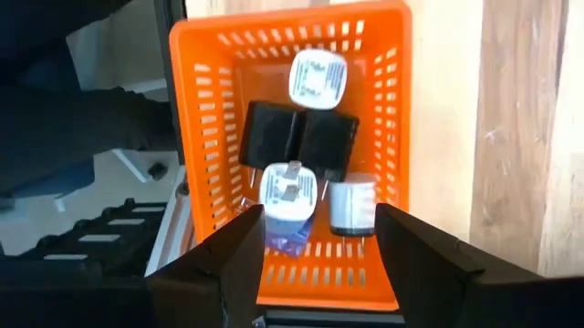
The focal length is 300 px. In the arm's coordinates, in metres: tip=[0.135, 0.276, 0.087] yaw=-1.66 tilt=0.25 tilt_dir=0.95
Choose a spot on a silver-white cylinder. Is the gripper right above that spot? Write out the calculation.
Silver-white cylinder: at (352, 205)
Spot straight below the gripper: (342, 172)
Error right in the image ≈ 0.007 m
Error up in the image ≈ -0.019 m
Image right, in the arm's axes = (cos(yaw), sin(yaw)) = (cos(-1.66), sin(-1.66)) = (-0.089, -0.996)
Image up, in the arm's axes = (-sin(yaw), cos(yaw)) = (0.996, -0.089)
Move = error right × image right + error up × image up = 0.007 × (-0.089, -0.996) + (-0.019) × (0.996, -0.089) = (-0.020, -0.005) m
Goal = tip + move = (0.135, 0.276) + (-0.020, -0.005) = (0.115, 0.271) m
Distance to move = √((-0.020)² + (-0.005)²) = 0.021 m
Lined up (within 0.02 m)? 0.021 ≥ 0.02, so no
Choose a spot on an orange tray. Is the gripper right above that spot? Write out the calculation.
Orange tray: at (392, 108)
Spot straight below the gripper: (342, 172)
Error right in the image ≈ 0.025 m
Error up in the image ≈ 0.037 m
Image right, in the arm's axes = (cos(yaw), sin(yaw)) = (cos(-1.66), sin(-1.66)) = (-0.089, -0.996)
Image up, in the arm's axes = (-sin(yaw), cos(yaw)) = (0.996, -0.089)
Move = error right × image right + error up × image up = 0.025 × (-0.089, -0.996) + 0.037 × (0.996, -0.089) = (0.035, -0.028) m
Goal = tip + move = (0.135, 0.276) + (0.035, -0.028) = (0.170, 0.248) m
Distance to move = √(0.035² + (-0.028)²) = 0.045 m
Lined up (within 0.02 m)? 0.045 ≥ 0.02, so no
